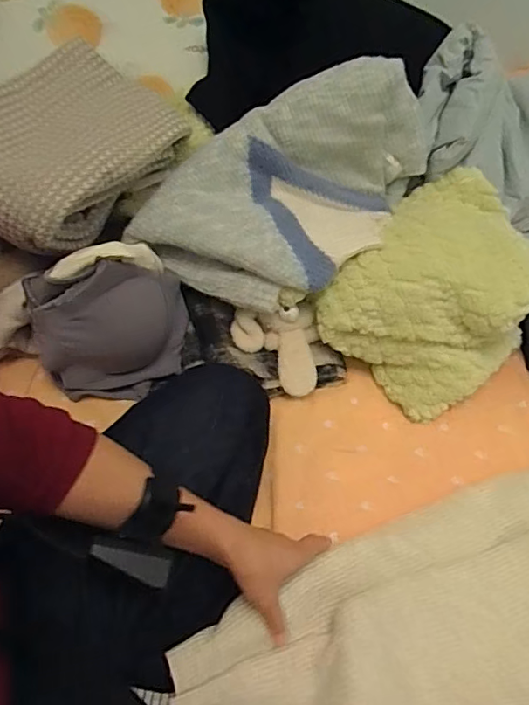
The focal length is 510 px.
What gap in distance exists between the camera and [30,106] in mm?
656

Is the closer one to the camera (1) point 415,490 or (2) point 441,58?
(1) point 415,490

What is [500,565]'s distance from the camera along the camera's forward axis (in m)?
0.569

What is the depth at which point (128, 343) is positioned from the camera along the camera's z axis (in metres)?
0.642

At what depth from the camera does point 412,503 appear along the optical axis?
2.083 feet

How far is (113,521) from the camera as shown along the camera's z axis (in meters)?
0.424

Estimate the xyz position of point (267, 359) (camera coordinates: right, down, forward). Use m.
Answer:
(0.003, 0.008, 0.682)

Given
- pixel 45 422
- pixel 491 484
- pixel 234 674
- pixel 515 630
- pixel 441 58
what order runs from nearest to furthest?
pixel 45 422
pixel 234 674
pixel 515 630
pixel 491 484
pixel 441 58

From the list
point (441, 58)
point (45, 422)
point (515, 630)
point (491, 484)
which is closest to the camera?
point (45, 422)

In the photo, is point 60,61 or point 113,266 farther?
point 60,61

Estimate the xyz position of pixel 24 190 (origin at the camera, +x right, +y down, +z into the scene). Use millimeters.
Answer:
(-279, -187, 562)

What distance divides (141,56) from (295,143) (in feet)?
1.195

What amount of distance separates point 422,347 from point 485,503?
0.193m

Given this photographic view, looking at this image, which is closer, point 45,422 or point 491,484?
point 45,422

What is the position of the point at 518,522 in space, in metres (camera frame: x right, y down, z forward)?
(0.281, 0.187, 0.596)

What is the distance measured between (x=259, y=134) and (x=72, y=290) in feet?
1.101

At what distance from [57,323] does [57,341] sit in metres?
0.024

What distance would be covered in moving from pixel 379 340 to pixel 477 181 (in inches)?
12.50

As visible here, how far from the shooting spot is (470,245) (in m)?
0.659

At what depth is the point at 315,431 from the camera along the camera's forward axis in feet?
2.200

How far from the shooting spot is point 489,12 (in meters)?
1.168

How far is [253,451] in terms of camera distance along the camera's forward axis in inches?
21.02

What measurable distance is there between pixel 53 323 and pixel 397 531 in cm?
46.2
